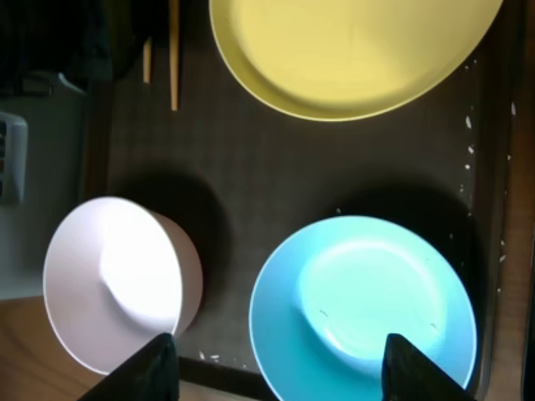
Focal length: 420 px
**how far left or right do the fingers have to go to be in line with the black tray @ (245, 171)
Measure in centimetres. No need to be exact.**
2 cm left, roughly.

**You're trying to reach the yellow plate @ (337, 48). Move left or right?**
Right, no doubt.

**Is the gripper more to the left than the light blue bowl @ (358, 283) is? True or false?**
True

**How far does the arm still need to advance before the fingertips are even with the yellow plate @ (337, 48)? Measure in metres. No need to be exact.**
Still 0.22 m.

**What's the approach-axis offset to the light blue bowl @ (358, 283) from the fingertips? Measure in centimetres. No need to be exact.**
That'd be 15 cm.

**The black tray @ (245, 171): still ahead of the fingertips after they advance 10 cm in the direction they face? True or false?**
True

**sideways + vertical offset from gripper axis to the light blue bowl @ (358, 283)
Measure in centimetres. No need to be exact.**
Move 5 cm right and 8 cm down.

